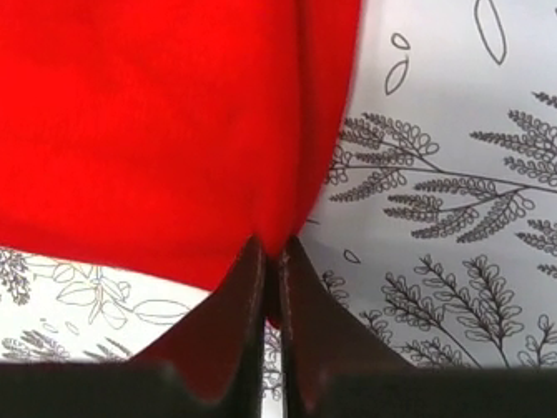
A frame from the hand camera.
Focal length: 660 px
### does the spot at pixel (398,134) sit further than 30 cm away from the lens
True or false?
false

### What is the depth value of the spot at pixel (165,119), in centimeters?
14.6 cm

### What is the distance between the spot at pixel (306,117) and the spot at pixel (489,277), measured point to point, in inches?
2.0 in

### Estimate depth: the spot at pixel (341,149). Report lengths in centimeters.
13.5 cm

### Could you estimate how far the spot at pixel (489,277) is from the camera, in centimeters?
13.4 cm

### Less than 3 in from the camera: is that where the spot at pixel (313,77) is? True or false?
false

